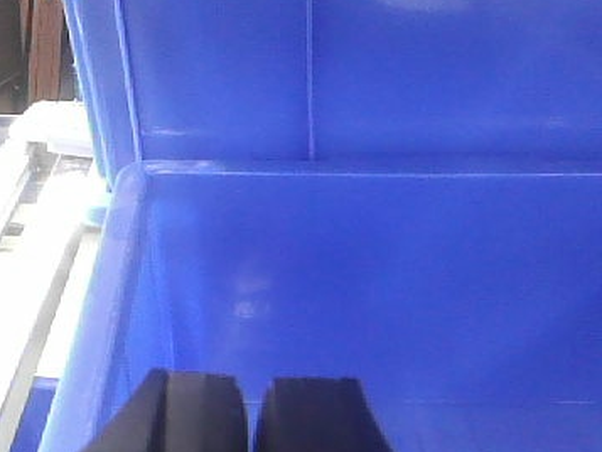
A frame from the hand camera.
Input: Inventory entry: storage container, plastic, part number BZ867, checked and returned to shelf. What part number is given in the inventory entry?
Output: The part number given is BZ867.
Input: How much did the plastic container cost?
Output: The photo doesn't show what it cost, so I can't tell.
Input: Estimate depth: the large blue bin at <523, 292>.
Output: 48.9cm
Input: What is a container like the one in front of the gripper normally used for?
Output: Holding or storing things
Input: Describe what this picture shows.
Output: A close view into an empty-looking blue plastic container with a raised blue panel behind it, with two dark gripper fingers at the bottom edge and a brightly lit area on the left.
